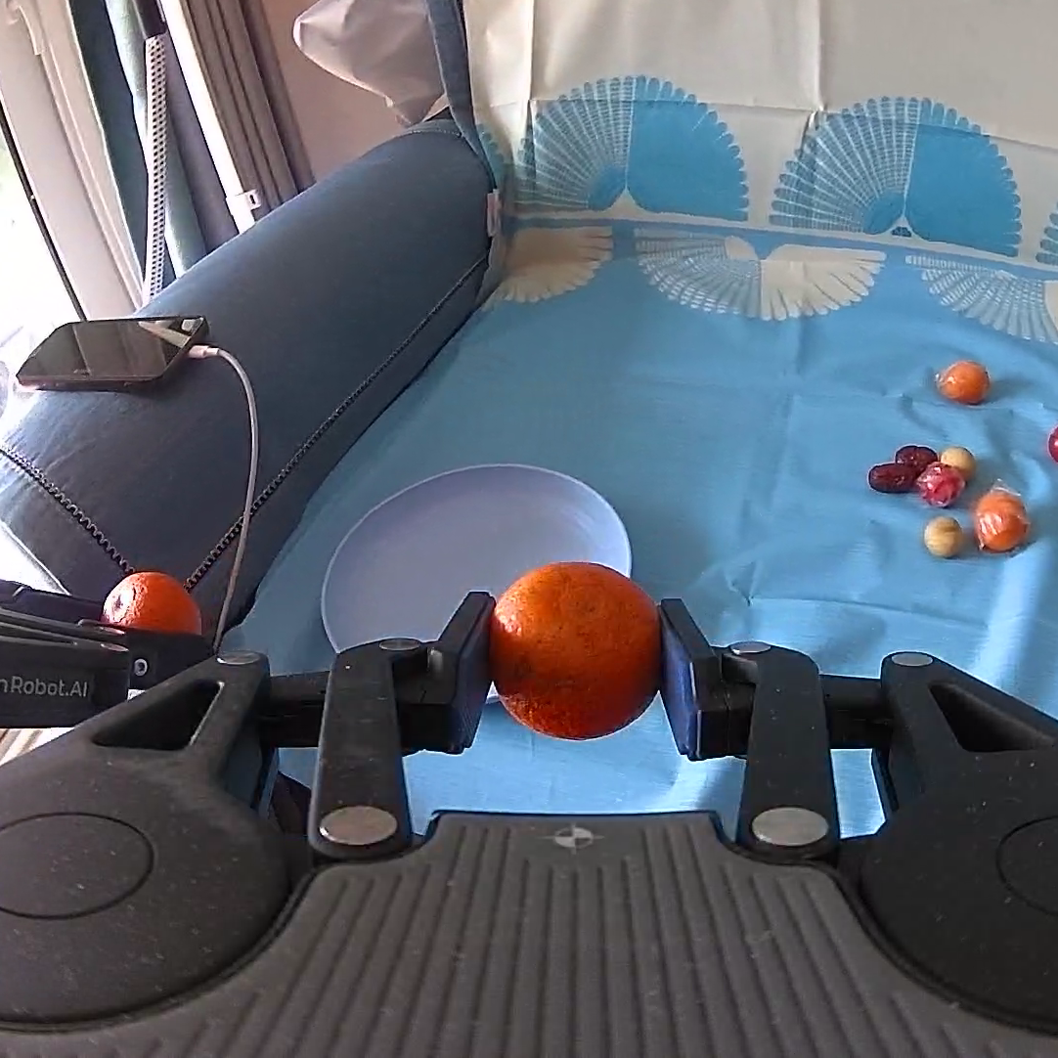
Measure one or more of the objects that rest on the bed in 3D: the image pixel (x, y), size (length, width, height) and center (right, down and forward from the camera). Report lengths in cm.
1. orange wrapped candy: [1001, 522], [3.5, 3.2, 2.9], [30.3, 0.5, 40.7] cm
2. red wrapped candy: [940, 484], [3.2, 2.1, 2.1], [28.0, -2.0, 44.4] cm

